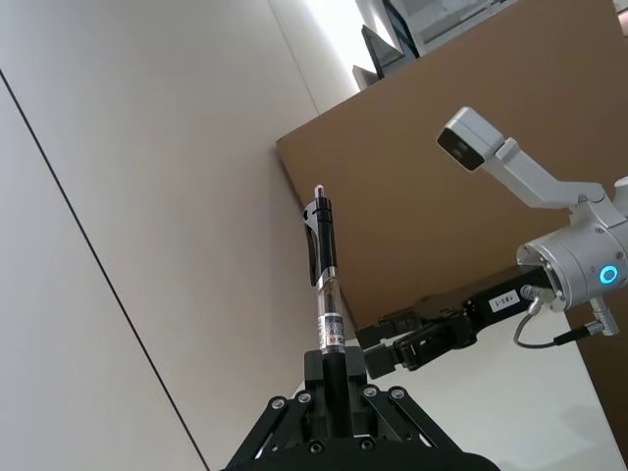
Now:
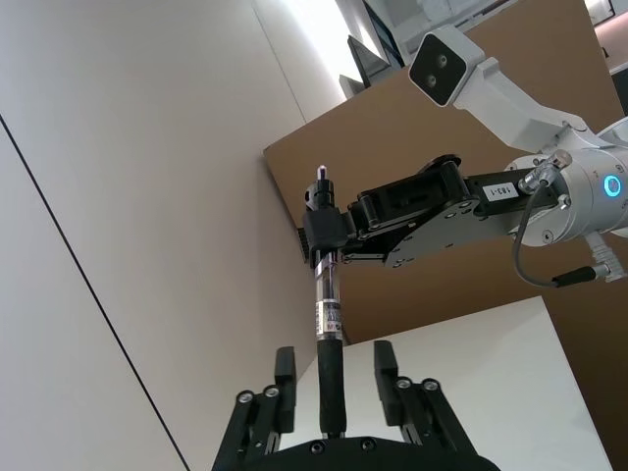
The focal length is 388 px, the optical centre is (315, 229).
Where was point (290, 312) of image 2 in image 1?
[302, 304]
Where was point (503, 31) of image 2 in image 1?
[522, 21]
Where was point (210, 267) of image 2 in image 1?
[223, 259]
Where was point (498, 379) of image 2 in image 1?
[510, 374]
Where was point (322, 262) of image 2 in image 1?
moved
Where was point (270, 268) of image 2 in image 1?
[282, 260]
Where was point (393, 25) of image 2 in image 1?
[408, 14]
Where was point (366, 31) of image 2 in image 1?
[380, 21]
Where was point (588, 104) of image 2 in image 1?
[608, 96]
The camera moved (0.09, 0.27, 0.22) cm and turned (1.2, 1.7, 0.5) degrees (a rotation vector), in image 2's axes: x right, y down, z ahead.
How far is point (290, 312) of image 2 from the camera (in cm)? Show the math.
In image 1: (302, 304)
Lens distortion: small
Without the rotation = (302, 304) rotated by (-1.2, -1.7, -0.5) degrees = (291, 313)
Disparity in x = 291 - 290 = 1 px, too small to triangulate
Depth ≈ 89.9 cm
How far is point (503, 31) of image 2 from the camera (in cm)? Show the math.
In image 1: (522, 21)
Lens distortion: small
Without the rotation = (522, 21) rotated by (-1.2, -1.7, -0.5) degrees = (504, 33)
Disparity in y = 33 - 31 = 2 px, too small to triangulate
Depth ≈ 75.2 cm
